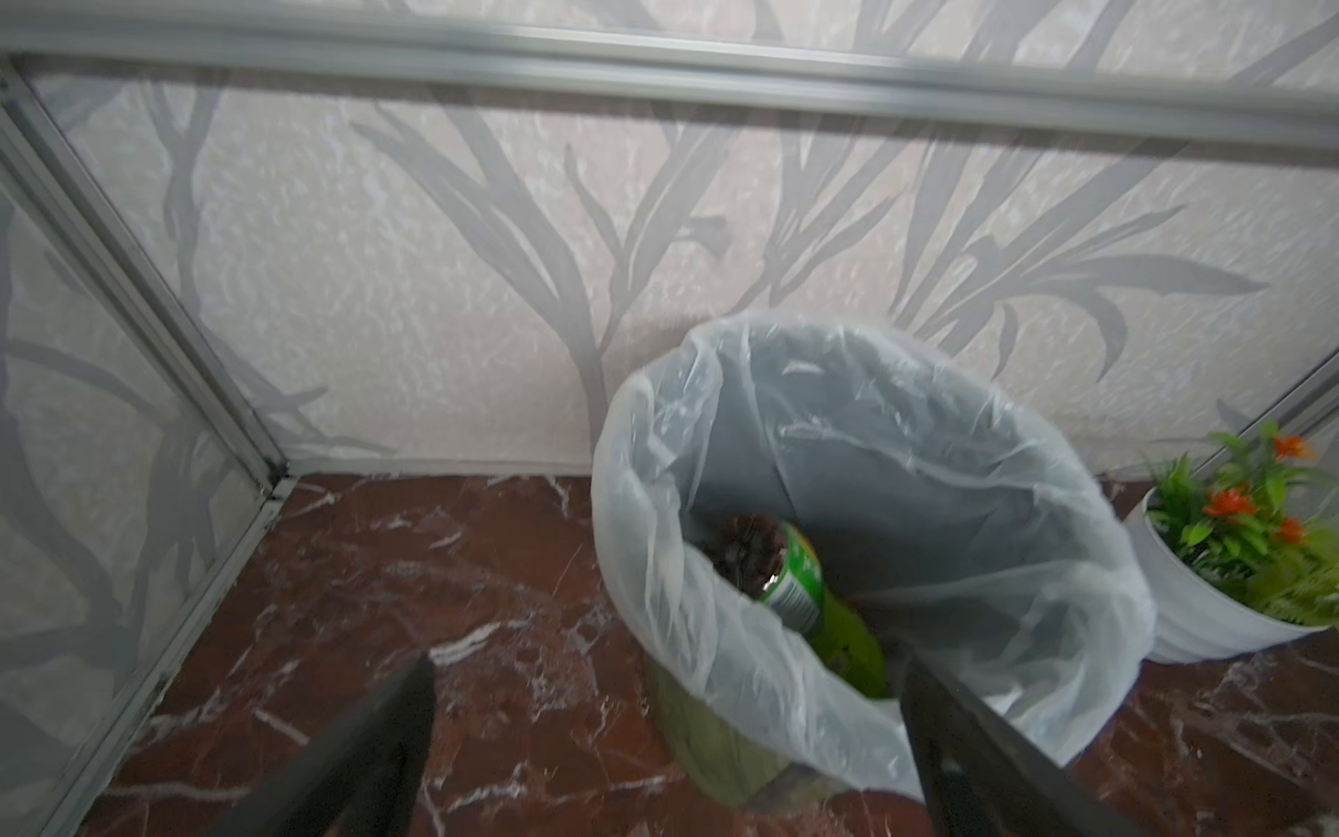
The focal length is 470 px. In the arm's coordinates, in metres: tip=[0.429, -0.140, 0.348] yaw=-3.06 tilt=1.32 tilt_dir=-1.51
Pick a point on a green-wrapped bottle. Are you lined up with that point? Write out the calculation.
Green-wrapped bottle: pixel (797, 572)
Going straight down, the gripper lands: below the picture
Gap right in the picture ≈ 0.084 m
Gap up in the picture ≈ 0.103 m
Picture right, in the arm's axes = (cos(yaw), sin(yaw)) = (cos(-3.06), sin(-3.06)) = (-0.997, -0.082)
Picture up, in the arm's axes = (-sin(yaw), cos(yaw)) = (0.082, -0.997)
Move = gap right × picture right + gap up × picture up = 0.084 × (-0.997, -0.082) + 0.103 × (0.082, -0.997) = (-0.075, -0.110) m
New position = tip + move = (0.429, -0.140) + (-0.075, -0.110) = (0.354, -0.250) m
Distance to move = √((-0.075)² + (-0.110)²) = 0.133 m
Lined up (within 0.02 m)? 0.133 ≥ 0.02, so no
